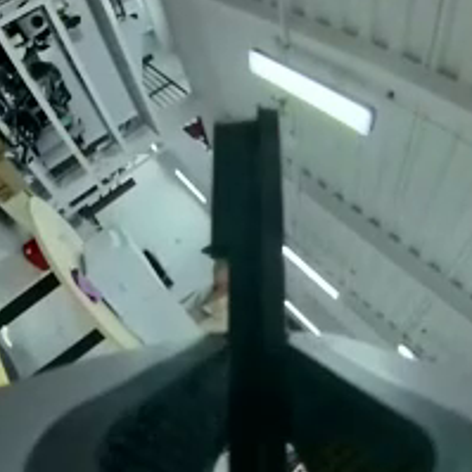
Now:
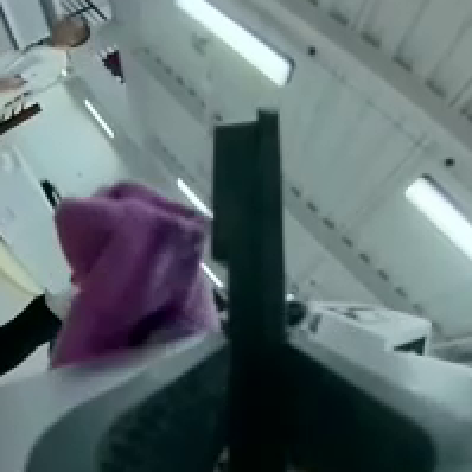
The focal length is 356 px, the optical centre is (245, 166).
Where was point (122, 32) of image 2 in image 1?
[203, 102]
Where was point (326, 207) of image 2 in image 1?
[428, 250]
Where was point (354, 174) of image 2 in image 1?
[453, 211]
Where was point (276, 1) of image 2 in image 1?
[346, 52]
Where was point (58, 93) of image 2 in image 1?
[150, 167]
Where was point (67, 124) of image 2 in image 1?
[161, 194]
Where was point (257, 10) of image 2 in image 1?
[329, 64]
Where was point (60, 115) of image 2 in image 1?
[154, 186]
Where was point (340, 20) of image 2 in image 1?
[413, 59]
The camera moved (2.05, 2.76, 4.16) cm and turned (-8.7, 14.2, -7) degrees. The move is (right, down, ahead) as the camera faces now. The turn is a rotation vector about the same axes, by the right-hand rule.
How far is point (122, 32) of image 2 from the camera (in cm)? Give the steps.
Match in image 1: (203, 102)
Lens distortion: too large to triangulate
Depth ≈ 411.8 cm
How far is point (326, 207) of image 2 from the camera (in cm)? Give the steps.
Match in image 1: (428, 250)
Lens distortion: too large to triangulate
Depth ≈ 331.2 cm
